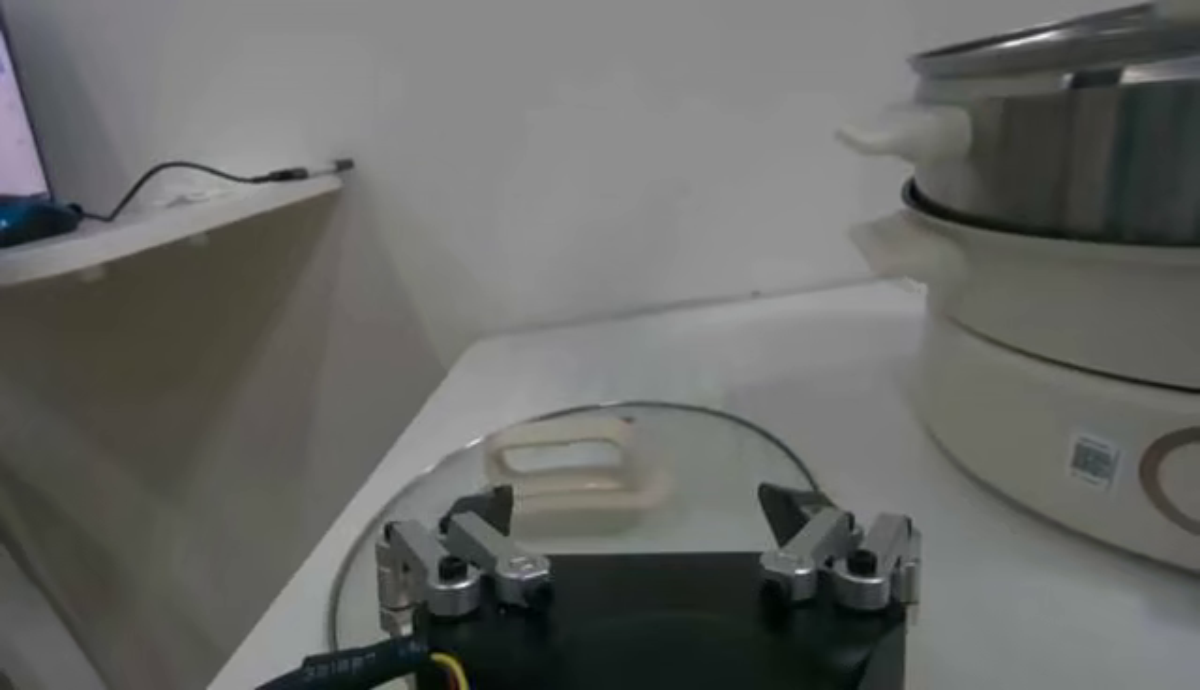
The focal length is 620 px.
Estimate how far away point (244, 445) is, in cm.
79.2
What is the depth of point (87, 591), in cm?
91.4
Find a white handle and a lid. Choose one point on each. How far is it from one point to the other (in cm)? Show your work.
White handle: pixel (914, 132), depth ~ 27.6 cm
Lid: pixel (1122, 36), depth ~ 20.4 cm
Offset in the image plane ~ 3.4 cm
Depth offset = 27.6 - 20.4 = 7.2 cm
Straight-line distance = sqrt(offset in the image plane**2 + depth offset**2) = sqrt(3.4**2 + 7.2**2) = 8.0 cm
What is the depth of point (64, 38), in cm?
63.7
